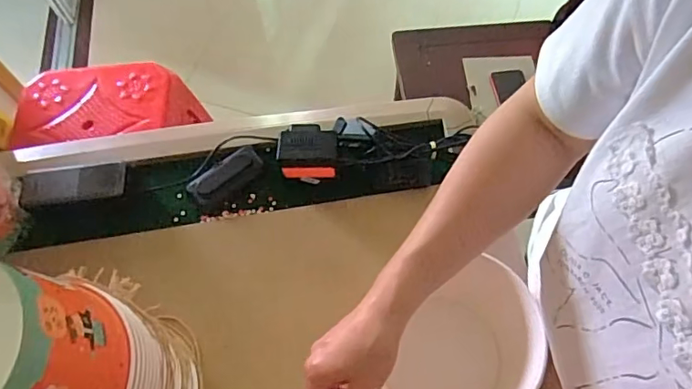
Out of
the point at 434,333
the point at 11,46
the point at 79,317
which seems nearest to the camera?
the point at 79,317

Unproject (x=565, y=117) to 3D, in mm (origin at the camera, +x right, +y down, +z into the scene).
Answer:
(165, -58, 385)

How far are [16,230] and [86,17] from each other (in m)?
1.94

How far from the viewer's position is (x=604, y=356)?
1.214ft

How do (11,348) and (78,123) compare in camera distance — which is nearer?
(11,348)

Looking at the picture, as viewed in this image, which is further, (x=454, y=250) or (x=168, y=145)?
(x=168, y=145)

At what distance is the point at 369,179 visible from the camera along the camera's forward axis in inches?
26.76

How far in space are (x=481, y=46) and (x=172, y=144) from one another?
2.550ft

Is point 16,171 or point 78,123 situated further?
point 78,123

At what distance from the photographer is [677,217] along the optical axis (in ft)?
0.92

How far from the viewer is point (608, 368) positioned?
367 millimetres

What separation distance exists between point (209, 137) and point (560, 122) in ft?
1.65

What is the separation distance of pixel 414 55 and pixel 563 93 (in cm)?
86.9

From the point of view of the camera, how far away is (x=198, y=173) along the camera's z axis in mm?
709

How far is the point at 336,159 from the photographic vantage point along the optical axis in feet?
2.17

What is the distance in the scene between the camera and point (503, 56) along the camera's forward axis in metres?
1.19

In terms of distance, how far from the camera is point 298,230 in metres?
0.68

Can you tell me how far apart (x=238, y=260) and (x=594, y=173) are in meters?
0.45

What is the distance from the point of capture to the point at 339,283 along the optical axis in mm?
664

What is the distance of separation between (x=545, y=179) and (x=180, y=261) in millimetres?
442

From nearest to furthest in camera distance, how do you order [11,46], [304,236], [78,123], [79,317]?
[79,317] → [304,236] → [78,123] → [11,46]

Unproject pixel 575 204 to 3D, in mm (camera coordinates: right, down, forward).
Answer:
(166, 7, 372)

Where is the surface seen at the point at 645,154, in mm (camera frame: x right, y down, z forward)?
(173, -23, 295)
